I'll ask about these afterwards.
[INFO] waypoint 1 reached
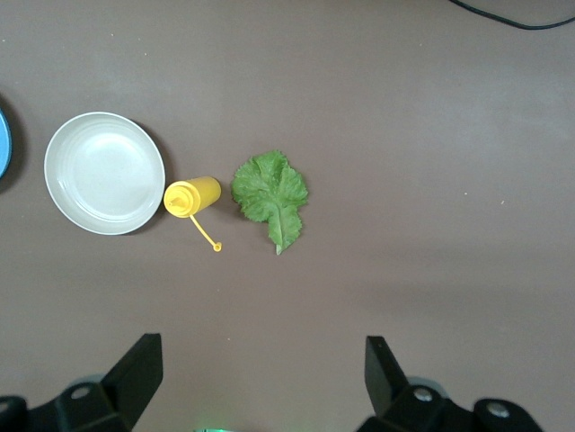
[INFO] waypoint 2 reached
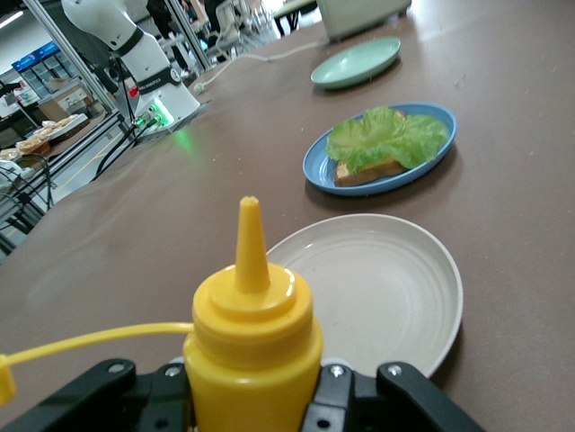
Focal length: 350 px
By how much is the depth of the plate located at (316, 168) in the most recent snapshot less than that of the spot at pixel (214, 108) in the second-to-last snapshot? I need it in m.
0.085
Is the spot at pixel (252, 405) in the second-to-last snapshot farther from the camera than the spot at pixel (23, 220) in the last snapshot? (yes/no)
No.
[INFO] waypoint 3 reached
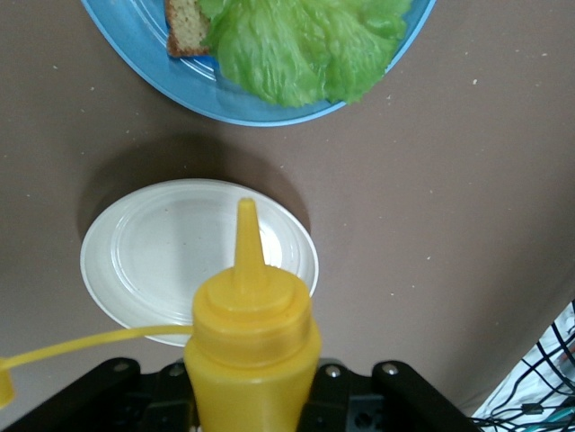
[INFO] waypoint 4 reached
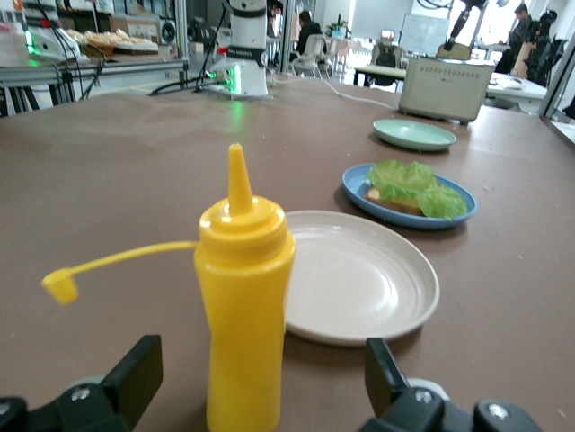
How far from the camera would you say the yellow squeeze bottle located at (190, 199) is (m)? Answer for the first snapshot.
0.436
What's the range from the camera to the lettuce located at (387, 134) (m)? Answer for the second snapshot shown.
0.428
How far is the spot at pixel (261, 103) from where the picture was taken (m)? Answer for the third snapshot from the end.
0.869
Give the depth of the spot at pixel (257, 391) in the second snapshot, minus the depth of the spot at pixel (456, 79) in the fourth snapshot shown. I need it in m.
-0.972
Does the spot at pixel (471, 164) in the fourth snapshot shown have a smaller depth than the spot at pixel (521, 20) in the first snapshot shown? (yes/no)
No.
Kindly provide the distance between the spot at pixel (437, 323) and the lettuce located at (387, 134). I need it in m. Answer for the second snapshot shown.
0.255
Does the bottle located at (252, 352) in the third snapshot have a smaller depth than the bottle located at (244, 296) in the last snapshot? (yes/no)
Yes.
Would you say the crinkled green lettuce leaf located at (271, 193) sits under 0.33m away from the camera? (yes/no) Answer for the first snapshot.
No.
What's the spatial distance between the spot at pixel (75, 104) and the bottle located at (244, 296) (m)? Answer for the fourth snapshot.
0.903
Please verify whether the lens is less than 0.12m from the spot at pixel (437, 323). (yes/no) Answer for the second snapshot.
No.
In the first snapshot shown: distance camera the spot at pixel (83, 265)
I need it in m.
0.614
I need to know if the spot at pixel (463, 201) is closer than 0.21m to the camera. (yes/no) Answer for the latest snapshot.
No.
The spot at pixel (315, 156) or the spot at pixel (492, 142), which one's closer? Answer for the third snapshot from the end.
spot at pixel (492, 142)
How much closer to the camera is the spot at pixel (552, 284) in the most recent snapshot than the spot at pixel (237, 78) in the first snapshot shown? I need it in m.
0.165
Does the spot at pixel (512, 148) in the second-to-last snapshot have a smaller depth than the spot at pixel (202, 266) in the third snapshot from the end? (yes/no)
Yes.
